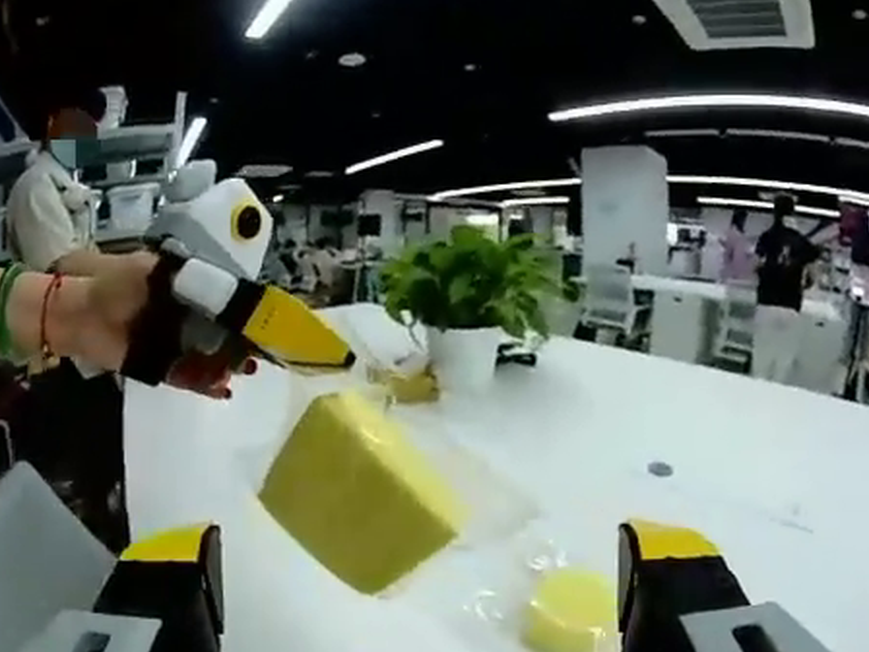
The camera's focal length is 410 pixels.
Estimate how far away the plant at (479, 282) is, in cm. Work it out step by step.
Real span ≈ 17.5 cm
Opposite edges: (475, 326), (484, 234)
Span in the image = √((484 - 475)² + (326 - 234)²) = 92 px
Distance from the camera = focal length · real span / span in the image = 410 · 17.5 / 92 = 78.0 cm
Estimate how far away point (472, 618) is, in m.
0.289
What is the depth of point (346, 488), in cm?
16.9
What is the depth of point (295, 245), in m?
5.847
